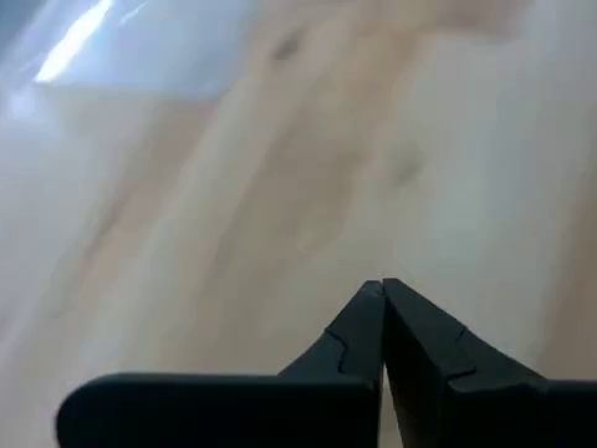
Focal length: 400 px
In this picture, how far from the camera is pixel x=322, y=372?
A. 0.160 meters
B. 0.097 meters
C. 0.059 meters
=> C
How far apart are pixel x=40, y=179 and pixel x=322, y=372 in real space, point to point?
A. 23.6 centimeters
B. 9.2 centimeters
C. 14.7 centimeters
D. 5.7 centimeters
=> A
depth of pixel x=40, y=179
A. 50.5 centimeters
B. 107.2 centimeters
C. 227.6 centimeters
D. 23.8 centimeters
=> D
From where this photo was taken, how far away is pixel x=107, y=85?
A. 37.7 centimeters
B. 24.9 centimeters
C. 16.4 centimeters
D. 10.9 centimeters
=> B
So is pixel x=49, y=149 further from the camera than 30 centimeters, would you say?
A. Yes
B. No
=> B
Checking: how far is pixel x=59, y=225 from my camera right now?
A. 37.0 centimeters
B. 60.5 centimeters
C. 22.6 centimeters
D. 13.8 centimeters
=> C
